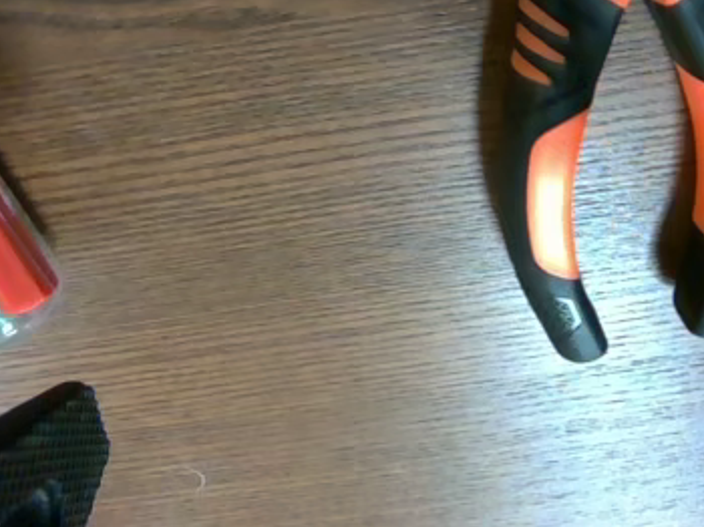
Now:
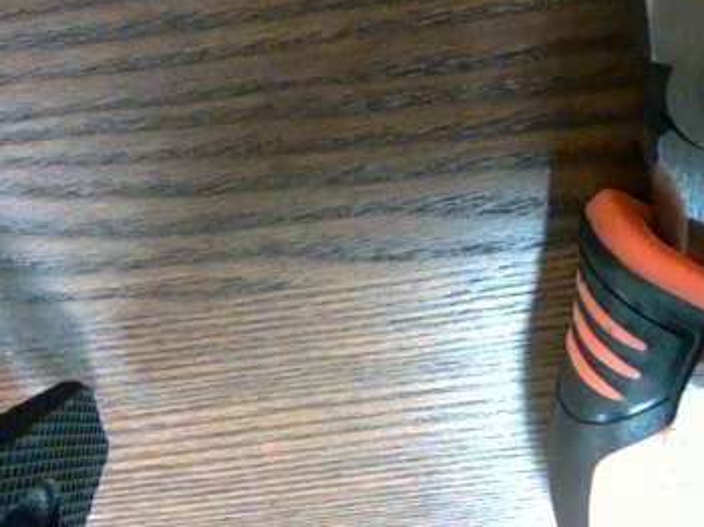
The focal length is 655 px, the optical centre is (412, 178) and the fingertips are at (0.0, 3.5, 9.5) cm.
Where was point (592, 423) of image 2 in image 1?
[530, 112]
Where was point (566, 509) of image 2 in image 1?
[510, 212]
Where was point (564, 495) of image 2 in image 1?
[507, 188]
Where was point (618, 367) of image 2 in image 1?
[549, 55]
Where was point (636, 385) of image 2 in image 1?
[562, 70]
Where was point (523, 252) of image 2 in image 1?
out of view
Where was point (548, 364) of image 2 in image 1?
[495, 98]
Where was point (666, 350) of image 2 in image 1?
[584, 40]
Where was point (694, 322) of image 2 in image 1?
[604, 15]
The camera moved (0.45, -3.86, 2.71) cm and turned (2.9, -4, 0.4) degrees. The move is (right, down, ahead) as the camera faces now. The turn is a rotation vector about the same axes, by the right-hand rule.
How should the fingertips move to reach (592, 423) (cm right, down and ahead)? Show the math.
Same point in image 1: (530, 112)
Lens distortion: small
With the camera's turn undone = (530, 112) rotated by (-2.9, 4, -0.4) degrees = (577, 144)
Parallax in y = 144 − 423 = -279 px
Pixels from centre = 144 − 178 = -34 px
Depth = (focal length × move down − pixels from centre × move ahead) ÷ parallax = (655 × (-3.86) − (-34) × 2.71) ÷ (-279) = (-2528.3 − (-92.14)) ÷ (-279) = -2436.16 ÷ (-279) = 8.7 cm
Right of the camera = (x − centre x) × depth ÷ focal length = (592 − 412) × 8.7 ÷ 655 = 2.4 cm
Down from the camera = (y − centre y) × depth ÷ focal length = (423 − 178) × 8.7 ÷ 655 = 3.3 cm
Offset = (right, down, depth) − fingertips = (2.4, 3.3, 8.7) − (0.0, 3.5, 9.5) = (2.4, -0.2, -0.8) cm
Is that point where the fingertips would close? maybe
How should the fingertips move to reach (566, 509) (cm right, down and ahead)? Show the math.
Same point in image 1: (510, 212)
Lens distortion: small
With the camera's turn undone = (510, 212) rotated by (-2.9, 4, -0.4) degrees = (558, 245)
Parallax in y = 245 − 509 = -264 px
Pixels from centre = 245 − 178 = 67 px
Depth = (focal length × move down − pixels from centre × move ahead) ÷ parallax = (655 × (-3.86) − 67 × 2.71) ÷ (-264) = (-2528.3 − 181.57) ÷ (-264) = -2709.87 ÷ (-264) = 10.3 cm
Right of the camera = (x − centre x) × depth ÷ focal length = (566 − 412) × 10.3 ÷ 655 = 2.4 cm
Down from the camera = (y − centre y) × depth ÷ focal length = (509 − 178) × 10.3 ÷ 655 = 5.2 cm
Offset = (right, down, depth) − fingertips = (2.4, 5.2, 10.3) − (0.0, 3.5, 9.5) = (2.4, 1.7, 0.8) cm
Is that point where the fingertips would close? no
